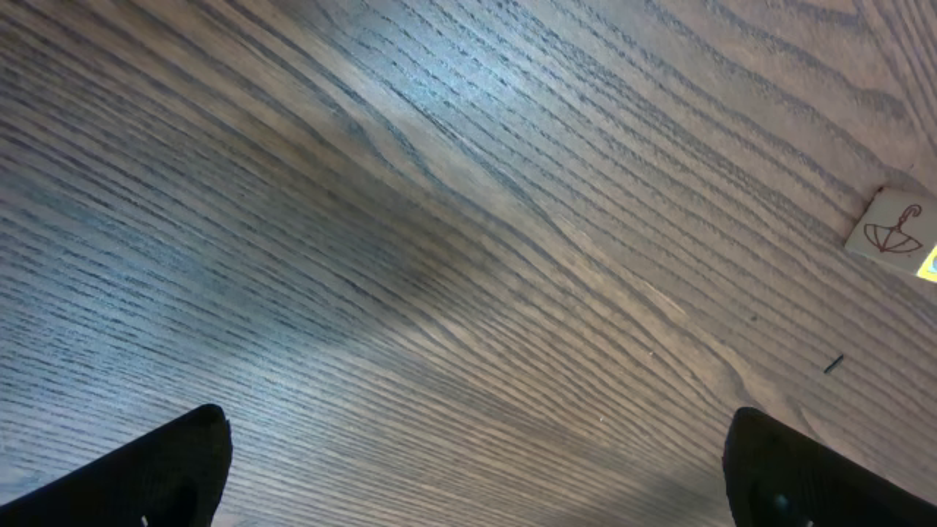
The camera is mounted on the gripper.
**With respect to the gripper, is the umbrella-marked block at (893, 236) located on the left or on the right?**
right

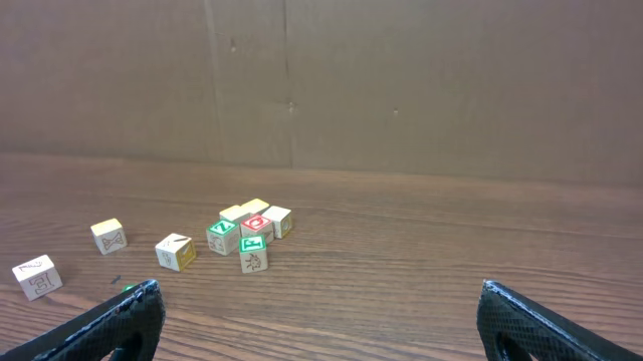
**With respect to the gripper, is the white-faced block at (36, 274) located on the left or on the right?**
left

